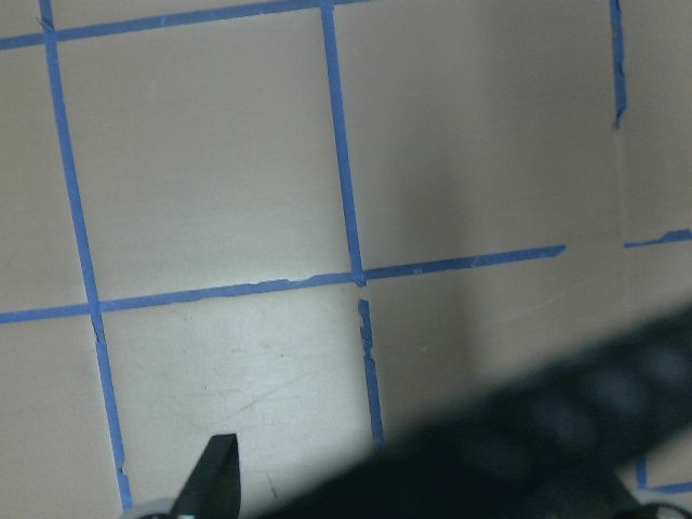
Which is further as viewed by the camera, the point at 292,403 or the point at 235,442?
the point at 292,403

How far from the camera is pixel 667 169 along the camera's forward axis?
451mm

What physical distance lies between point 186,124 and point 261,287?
0.506 ft

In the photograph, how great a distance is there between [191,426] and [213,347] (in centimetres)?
7.8

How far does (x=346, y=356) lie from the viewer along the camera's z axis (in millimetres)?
458

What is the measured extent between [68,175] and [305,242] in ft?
0.695

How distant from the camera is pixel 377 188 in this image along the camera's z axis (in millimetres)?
443

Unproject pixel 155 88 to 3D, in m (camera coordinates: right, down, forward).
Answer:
(-0.167, -0.145, 0.426)

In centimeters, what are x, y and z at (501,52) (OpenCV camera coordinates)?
(13.0, -17.9, 43.4)

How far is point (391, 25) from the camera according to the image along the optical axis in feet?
1.403

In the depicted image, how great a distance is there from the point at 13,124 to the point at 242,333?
0.869 ft

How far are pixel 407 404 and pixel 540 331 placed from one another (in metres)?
0.141

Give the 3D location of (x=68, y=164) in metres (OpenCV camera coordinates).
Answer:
(-0.243, -0.081, 0.430)

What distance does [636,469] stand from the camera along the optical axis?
0.470m

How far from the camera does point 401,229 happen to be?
447 mm

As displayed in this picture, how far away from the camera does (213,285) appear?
0.446 meters

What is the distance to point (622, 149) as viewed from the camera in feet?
1.468

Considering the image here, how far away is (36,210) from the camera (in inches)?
17.07

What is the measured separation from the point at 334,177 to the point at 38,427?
353mm

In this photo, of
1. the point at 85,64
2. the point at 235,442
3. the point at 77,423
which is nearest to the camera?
the point at 235,442

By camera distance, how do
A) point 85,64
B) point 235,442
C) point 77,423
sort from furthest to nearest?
1. point 77,423
2. point 85,64
3. point 235,442

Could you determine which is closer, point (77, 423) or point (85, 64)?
point (85, 64)
